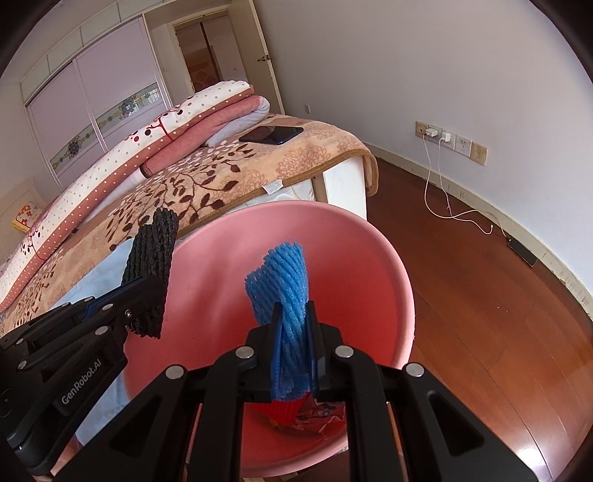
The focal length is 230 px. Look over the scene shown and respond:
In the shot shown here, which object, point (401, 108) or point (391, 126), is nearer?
point (401, 108)

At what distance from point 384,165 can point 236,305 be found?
4.373 ft

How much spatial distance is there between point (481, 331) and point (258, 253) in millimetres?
704

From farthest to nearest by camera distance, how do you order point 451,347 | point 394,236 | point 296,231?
point 394,236 → point 451,347 → point 296,231

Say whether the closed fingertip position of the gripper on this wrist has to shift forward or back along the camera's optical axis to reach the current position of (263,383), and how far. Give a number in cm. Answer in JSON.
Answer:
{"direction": "back", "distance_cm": 6.3}

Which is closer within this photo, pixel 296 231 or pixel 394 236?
pixel 296 231

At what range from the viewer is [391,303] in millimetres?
134

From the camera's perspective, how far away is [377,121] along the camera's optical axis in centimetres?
120.5

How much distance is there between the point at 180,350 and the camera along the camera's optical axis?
0.655 feet

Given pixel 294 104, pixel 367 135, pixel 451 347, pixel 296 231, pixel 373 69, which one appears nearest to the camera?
pixel 296 231

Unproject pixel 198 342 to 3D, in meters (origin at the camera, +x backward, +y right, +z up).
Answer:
(-0.228, -0.109, -0.103)

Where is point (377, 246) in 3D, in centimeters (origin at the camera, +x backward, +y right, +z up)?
(-15.2, 5.8, 0.4)

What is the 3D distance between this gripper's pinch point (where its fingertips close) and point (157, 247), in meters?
0.109

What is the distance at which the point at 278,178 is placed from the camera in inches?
14.90

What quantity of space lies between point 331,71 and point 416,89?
2.498ft

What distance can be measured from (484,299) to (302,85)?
6.931 feet

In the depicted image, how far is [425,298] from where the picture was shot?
63.7cm

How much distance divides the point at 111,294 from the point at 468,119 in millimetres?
1189

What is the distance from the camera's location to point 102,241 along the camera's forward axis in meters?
0.349

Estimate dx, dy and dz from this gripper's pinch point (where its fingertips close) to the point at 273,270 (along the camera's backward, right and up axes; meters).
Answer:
(-0.007, -0.014, 0.025)

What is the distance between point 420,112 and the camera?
879 mm

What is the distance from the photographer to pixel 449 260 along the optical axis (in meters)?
0.701

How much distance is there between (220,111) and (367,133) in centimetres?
120.5

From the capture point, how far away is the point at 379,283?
15.4 centimetres

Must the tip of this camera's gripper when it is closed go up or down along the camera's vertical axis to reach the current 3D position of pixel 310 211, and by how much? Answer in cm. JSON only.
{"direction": "up", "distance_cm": 7.3}

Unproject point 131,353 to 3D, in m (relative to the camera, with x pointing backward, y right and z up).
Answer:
(-0.139, -0.134, -0.084)

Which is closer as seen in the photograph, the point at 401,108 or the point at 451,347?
the point at 451,347
